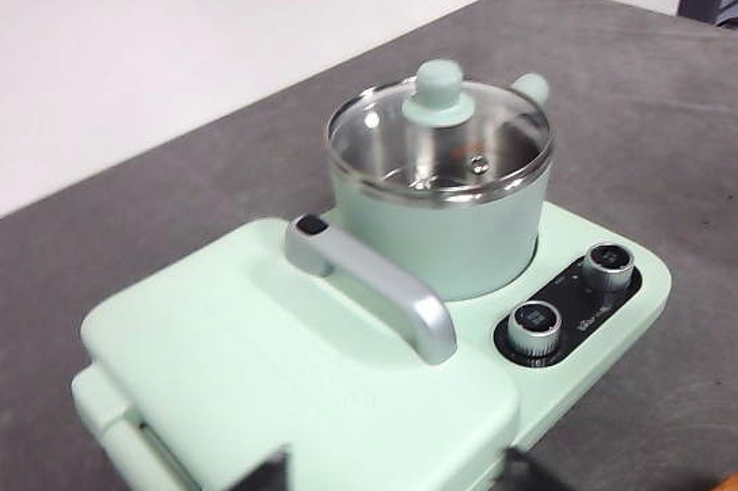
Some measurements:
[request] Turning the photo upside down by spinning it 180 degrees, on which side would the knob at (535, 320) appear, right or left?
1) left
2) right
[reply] 1
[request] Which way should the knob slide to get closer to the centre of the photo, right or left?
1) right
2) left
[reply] 2
